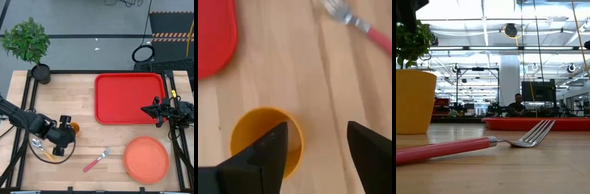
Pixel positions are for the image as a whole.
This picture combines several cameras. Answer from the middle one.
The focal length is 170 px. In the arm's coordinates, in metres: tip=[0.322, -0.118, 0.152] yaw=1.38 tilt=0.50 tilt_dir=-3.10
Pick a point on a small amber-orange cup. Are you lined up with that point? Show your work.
Small amber-orange cup: pixel (251, 128)
Where the gripper would land: (323, 125)
Offset right in the picture ≈ -0.092 m
Offset up in the picture ≈ -0.004 m
Picture right, in the arm's axes = (cos(yaw), sin(yaw)) = (cos(1.38), sin(1.38)) = (0.190, 0.982)
Picture up, in the arm's axes = (-sin(yaw), cos(yaw)) = (-0.982, 0.190)
Move = offset right × picture right + offset up × picture up = -0.092 × (0.190, 0.982) + (-0.004) × (-0.982, 0.190) = (-0.014, -0.091) m
Target = tip + move = (0.322, -0.118) + (-0.014, -0.091) = (0.308, -0.209) m
Distance to move = √((-0.014)² + (-0.091)²) = 0.092 m
Lined up (within 0.02 m)? 0.092 ≥ 0.02, so no
